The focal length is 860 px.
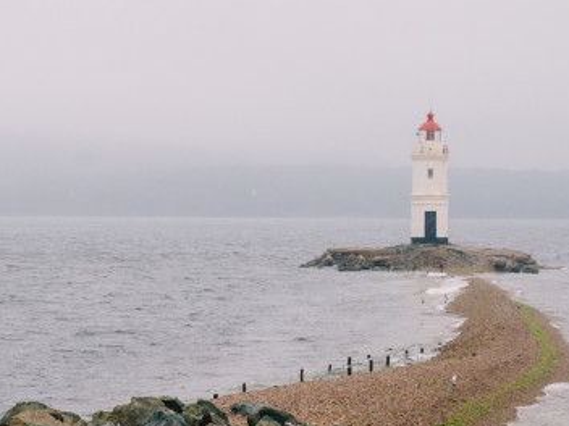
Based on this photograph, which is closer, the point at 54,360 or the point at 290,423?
the point at 290,423

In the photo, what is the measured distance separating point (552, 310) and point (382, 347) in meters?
19.8

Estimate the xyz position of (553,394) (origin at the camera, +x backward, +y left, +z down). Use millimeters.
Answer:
(-32843, -9942, 6745)

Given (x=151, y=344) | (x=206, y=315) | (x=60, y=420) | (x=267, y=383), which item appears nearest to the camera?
(x=60, y=420)

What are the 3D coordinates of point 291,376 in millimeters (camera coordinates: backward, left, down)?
(-38002, -288, 7190)

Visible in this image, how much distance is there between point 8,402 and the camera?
32070 mm

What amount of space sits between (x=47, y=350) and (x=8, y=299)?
2848cm

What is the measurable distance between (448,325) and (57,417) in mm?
35762

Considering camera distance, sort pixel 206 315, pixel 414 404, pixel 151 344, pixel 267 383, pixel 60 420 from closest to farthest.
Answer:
pixel 60 420 < pixel 414 404 < pixel 267 383 < pixel 151 344 < pixel 206 315

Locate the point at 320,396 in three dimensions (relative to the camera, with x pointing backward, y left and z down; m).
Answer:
(-29.51, -1.21, 6.22)

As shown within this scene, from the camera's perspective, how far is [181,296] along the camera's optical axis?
75048mm

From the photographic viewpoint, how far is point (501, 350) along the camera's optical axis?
40459 mm

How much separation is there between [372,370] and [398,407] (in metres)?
9.35

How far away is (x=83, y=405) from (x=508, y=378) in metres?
16.4

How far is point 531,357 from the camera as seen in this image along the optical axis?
3924 centimetres

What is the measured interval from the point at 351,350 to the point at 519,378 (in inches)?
485

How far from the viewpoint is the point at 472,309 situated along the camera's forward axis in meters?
59.4

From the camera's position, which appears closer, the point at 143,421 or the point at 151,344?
the point at 143,421

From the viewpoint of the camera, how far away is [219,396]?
33.6 meters

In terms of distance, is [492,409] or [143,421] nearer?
[143,421]

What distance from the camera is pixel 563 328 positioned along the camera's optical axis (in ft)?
169

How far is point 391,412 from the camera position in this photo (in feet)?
88.1

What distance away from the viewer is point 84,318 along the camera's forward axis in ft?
194
